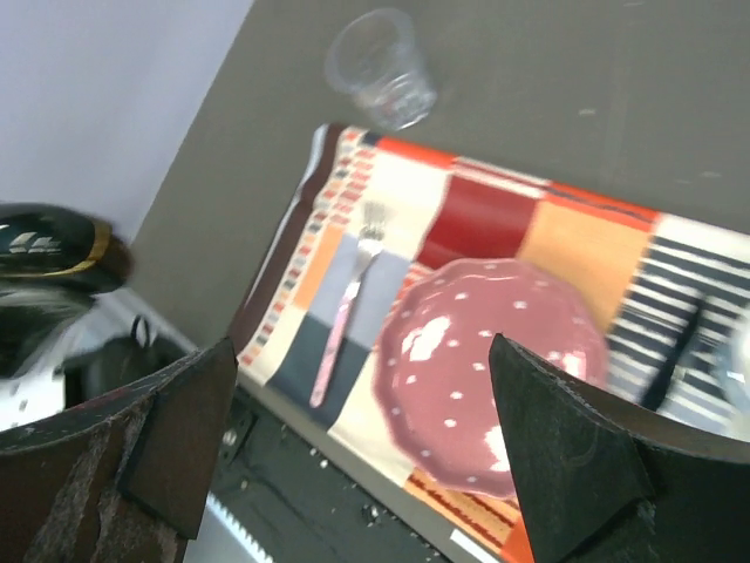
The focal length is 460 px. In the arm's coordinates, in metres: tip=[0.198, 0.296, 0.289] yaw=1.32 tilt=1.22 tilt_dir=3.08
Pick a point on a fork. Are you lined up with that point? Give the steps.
Fork: at (373, 229)
Spot straight below the gripper: (514, 396)
Offset right in the picture ≈ -0.130 m
Offset up in the picture ≈ 0.174 m
Picture right, in the arm's axes = (cos(yaw), sin(yaw)) = (cos(1.32), sin(1.32)) = (0.248, 0.969)
Picture up, in the arm's axes = (-sin(yaw), cos(yaw)) = (-0.969, 0.248)
Move = offset right * picture right + offset up * picture up = -0.130 * (0.248, 0.969) + 0.174 * (-0.969, 0.248) = (-0.201, -0.083) m
Target = tip + move = (0.198, 0.296) + (-0.201, -0.083) = (-0.003, 0.213) m
Length of the move = sqrt((-0.201)^2 + (-0.083)^2) = 0.217 m
Lined up (within 0.02 m)? 0.217 >= 0.02, so no
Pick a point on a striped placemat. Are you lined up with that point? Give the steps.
Striped placemat: at (636, 263)
Spot straight below the gripper: (514, 396)
Offset right in the picture ≈ 0.105 m
Offset up in the picture ≈ 0.099 m
Picture right, in the arm's axes = (cos(yaw), sin(yaw)) = (cos(1.32), sin(1.32)) = (0.248, 0.969)
Picture up, in the arm's axes = (-sin(yaw), cos(yaw)) = (-0.969, 0.248)
Move = offset right * picture right + offset up * picture up = 0.105 * (0.248, 0.969) + 0.099 * (-0.969, 0.248) = (-0.070, 0.126) m
Target = tip + move = (0.198, 0.296) + (-0.070, 0.126) = (0.128, 0.422) m
Length of the move = sqrt((-0.070)^2 + 0.126^2) = 0.144 m
Lined up (within 0.02 m)? 0.144 >= 0.02, so no
